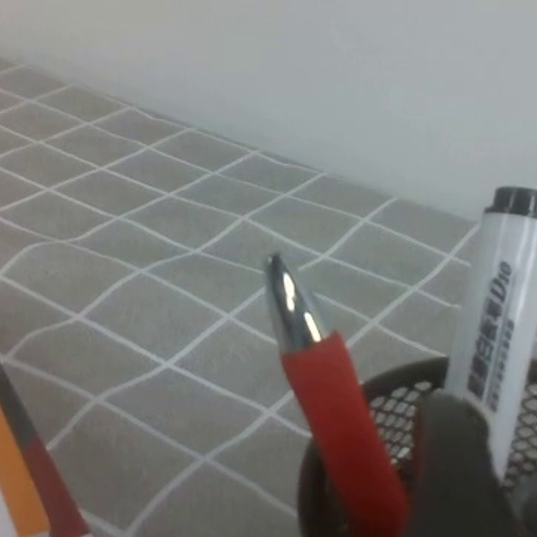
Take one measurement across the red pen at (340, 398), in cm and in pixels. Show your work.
Physical size ≈ 1.1 cm
Edges: (304, 413), (361, 390)
Size in the image = √((361 - 304)² + (413 - 390)²) = 61 px
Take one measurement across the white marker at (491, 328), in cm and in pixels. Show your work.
Physical size ≈ 1.5 cm
Edges: (459, 321), (534, 338)
Size in the image = √((534 - 459)² + (338 - 321)²) = 77 px
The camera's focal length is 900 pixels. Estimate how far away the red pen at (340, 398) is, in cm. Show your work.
Distance from the camera = focal length × physical size / size in the image = 900 × 1.1 / 61 = 16.2 cm
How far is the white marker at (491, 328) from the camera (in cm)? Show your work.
Distance from the camera = focal length × physical size / size in the image = 900 × 1.5 / 77 = 17.5 cm
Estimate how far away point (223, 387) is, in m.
0.34
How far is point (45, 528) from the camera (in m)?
0.22
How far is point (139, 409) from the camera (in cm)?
32.6
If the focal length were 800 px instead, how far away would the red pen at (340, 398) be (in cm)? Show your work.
Distance from the camera = focal length × physical size / size in the image = 800 × 1.1 / 61 = 14.4 cm
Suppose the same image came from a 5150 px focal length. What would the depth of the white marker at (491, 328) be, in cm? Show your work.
Distance from the camera = focal length × physical size / size in the image = 5150 × 1.5 / 77 = 100.3 cm
